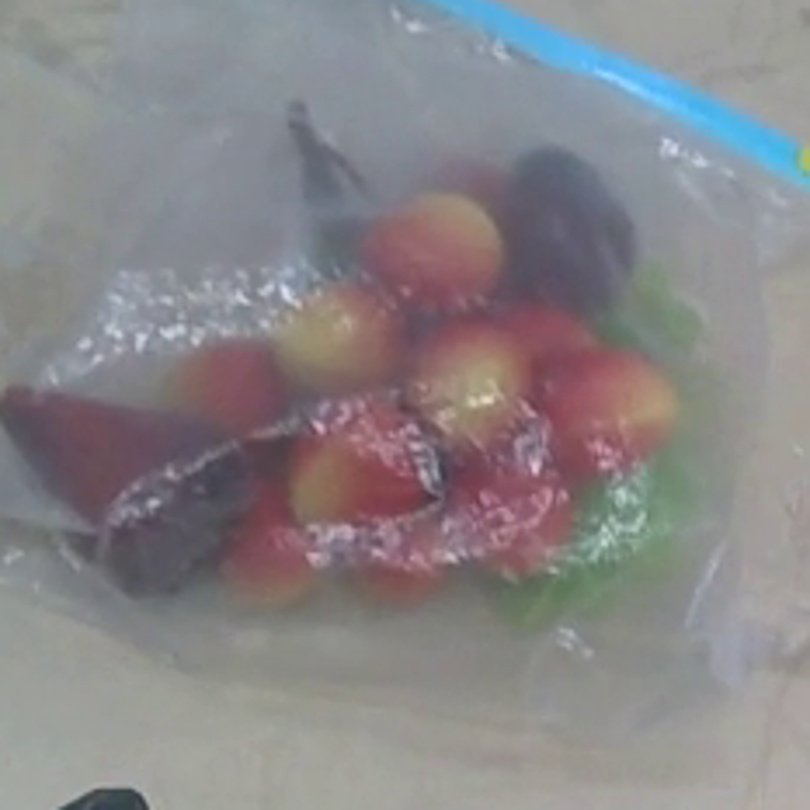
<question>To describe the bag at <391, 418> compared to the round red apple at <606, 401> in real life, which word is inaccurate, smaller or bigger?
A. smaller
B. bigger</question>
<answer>A.</answer>
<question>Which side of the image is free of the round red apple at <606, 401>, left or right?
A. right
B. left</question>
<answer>B.</answer>
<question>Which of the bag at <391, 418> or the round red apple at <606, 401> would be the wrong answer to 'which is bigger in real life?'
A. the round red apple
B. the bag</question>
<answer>A.</answer>
